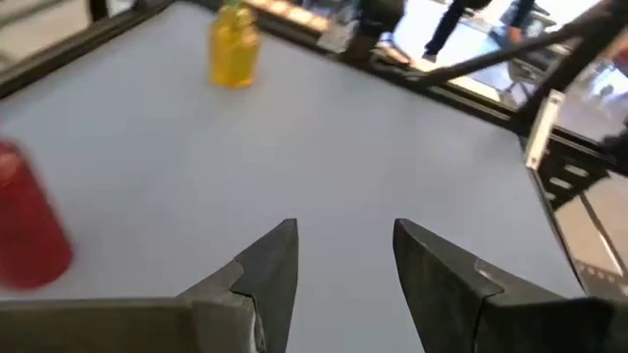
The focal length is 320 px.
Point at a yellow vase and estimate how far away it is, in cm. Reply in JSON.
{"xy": [234, 34], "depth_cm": 43.0}
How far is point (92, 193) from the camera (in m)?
0.306
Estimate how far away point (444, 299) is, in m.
0.072
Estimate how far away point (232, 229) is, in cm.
32.4
